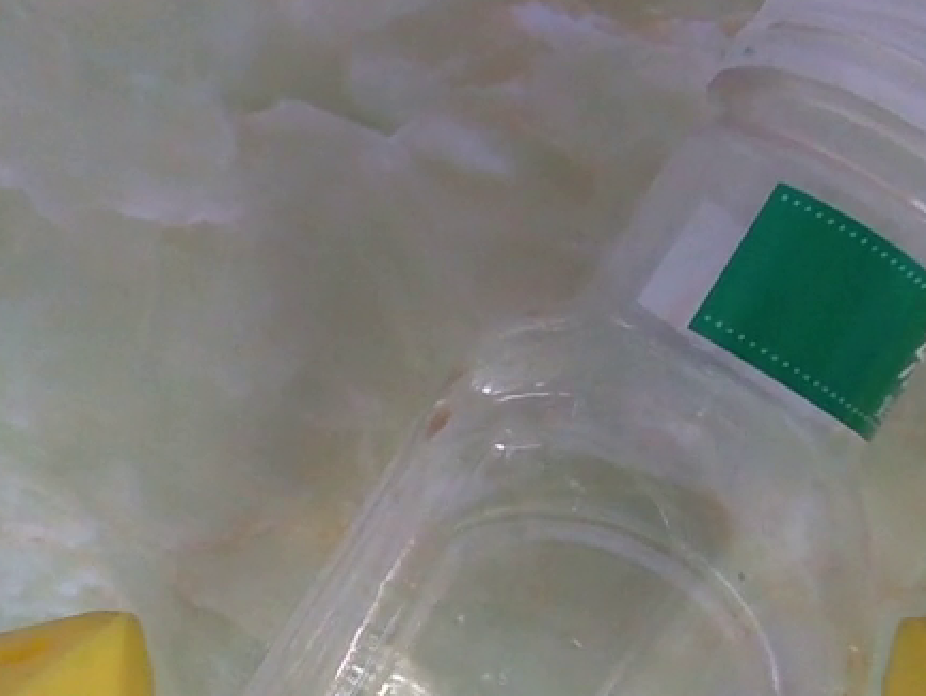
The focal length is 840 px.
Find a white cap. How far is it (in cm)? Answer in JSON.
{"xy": [901, 24], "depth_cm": 9.2}
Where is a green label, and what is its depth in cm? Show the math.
Location: (816, 299)
Endpoints: (736, 252), (917, 366)
Span in pixels = √((917 − 736)² + (366 − 252)²) = 214 px
True span ≈ 2.5 cm
Depth = focal length × true span / span in pixels = 840 × 2.5 / 214 = 9.8 cm
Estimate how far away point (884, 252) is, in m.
0.091
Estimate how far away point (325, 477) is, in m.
0.142
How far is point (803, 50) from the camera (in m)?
0.096
